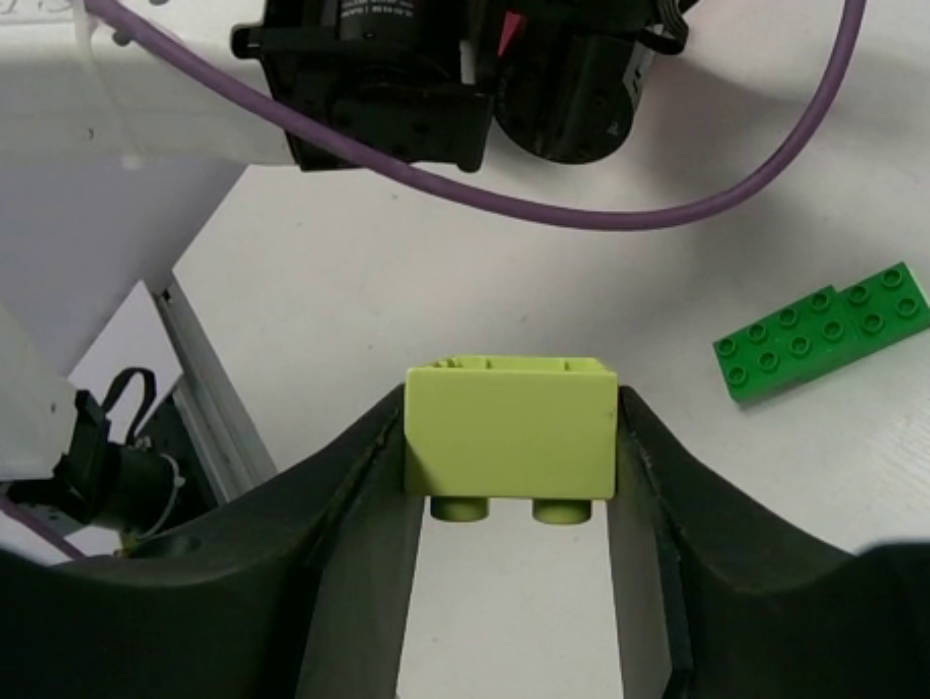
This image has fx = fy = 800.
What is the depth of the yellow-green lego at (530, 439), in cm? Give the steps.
Real size ≈ 3.2 cm
Endpoints: (406, 437), (613, 441)
Size in the image = √((613 - 406)² + (441 - 437)²) = 207 px
Depth = focal length × real size / size in the image = 800 × 3.2 / 207 = 12.4 cm
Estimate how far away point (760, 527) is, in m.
0.083
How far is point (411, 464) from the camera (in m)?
0.121
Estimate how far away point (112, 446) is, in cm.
57.7
